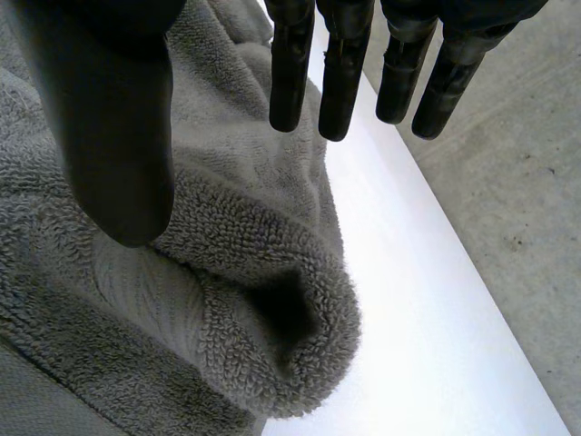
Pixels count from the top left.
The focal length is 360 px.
Input: From where this photo was taken, how far away is the point at (155, 274)?
Output: 12.1 centimeters
Input: Can you see whether the towel at pixel (228, 301) or the point at (404, 421) is farther from the camera?
Output: the point at (404, 421)
Input: I want to know how far the point at (404, 421) is from the point at (405, 152).
Output: 48.1 centimeters
Input: From the camera, how far is the point at (40, 284)?
Output: 11.9 centimeters
Input: What's the range from the camera to the point at (370, 262)?
Output: 36.0 centimeters
Input: What is the depth separation between the point at (155, 318) and the point at (405, 152), the farther of the two?
Output: 53.5 centimeters
Input: From this vantage point, how far off is the point at (566, 29)?
Output: 52.8 centimeters
